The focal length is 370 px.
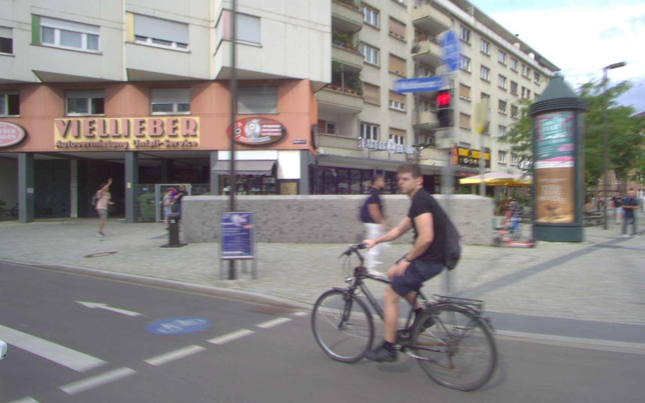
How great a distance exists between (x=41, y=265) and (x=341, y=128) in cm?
2042

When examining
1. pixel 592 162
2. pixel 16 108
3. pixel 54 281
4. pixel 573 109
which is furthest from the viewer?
pixel 16 108

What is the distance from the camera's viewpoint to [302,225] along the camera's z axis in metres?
11.3

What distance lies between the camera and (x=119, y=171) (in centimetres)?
2699

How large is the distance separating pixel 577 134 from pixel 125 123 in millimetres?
19596

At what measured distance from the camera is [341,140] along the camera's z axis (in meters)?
23.8

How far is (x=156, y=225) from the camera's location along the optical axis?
17.8 m

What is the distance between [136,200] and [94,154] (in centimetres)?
482

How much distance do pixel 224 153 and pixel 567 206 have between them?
48.7ft

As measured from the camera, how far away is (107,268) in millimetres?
8406

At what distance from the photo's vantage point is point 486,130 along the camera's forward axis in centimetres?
1167

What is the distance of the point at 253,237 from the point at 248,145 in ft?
40.1

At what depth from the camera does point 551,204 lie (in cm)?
1160

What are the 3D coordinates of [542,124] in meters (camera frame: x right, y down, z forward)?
(7.18, -2.42, 11.83)

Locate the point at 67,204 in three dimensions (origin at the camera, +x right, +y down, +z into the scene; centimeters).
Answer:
(-1585, 19, 2354)

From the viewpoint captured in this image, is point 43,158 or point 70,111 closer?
point 70,111

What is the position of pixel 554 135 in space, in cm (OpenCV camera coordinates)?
(740, -201, 1154)

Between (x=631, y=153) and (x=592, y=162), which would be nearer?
(x=592, y=162)

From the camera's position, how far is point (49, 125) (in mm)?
19433

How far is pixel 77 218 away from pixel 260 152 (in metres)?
11.6

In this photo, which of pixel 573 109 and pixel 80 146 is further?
pixel 80 146

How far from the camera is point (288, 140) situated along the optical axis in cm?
1845

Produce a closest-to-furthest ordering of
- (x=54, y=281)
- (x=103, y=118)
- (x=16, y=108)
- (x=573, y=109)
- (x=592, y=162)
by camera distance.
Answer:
(x=54, y=281) → (x=573, y=109) → (x=592, y=162) → (x=103, y=118) → (x=16, y=108)
